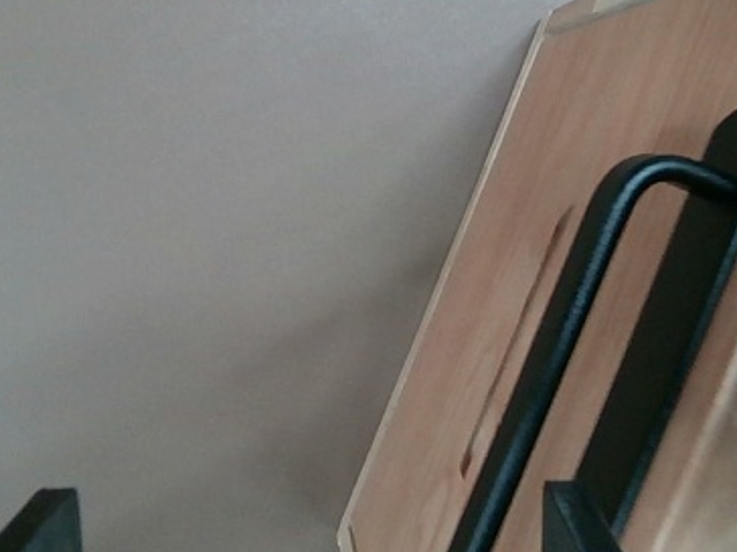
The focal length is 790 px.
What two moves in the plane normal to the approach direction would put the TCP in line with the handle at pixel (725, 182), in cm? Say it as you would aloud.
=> Right ten centimetres, up five centimetres.
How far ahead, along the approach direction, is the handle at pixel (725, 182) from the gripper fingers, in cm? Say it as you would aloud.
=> Three centimetres.
